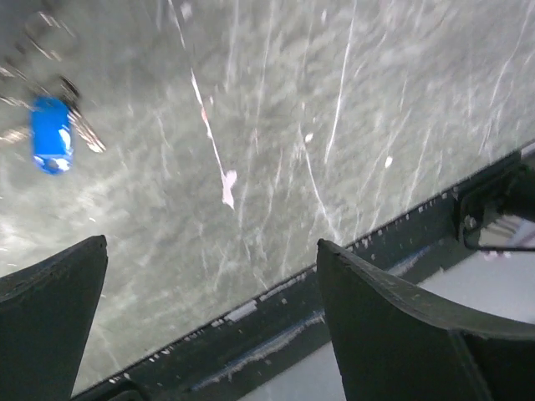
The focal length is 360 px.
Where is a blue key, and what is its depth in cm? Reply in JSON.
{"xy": [53, 146], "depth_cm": 22.7}
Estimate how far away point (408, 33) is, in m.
0.315
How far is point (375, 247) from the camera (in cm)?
40.2
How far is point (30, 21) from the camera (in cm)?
20.2
